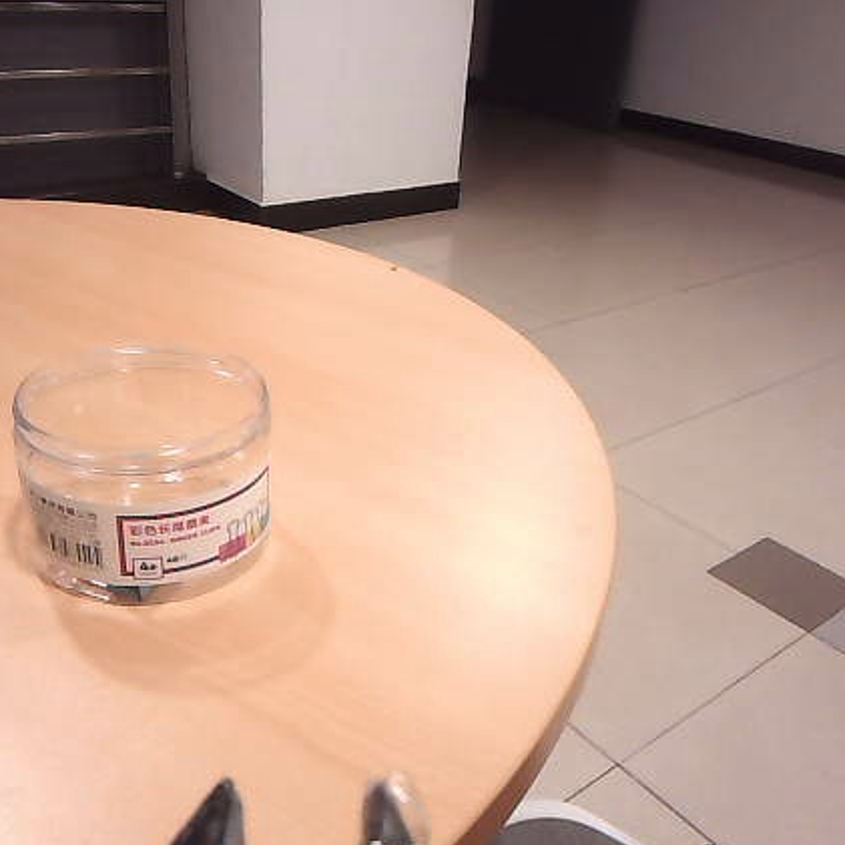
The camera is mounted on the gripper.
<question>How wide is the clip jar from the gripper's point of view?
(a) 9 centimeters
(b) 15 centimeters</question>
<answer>a</answer>
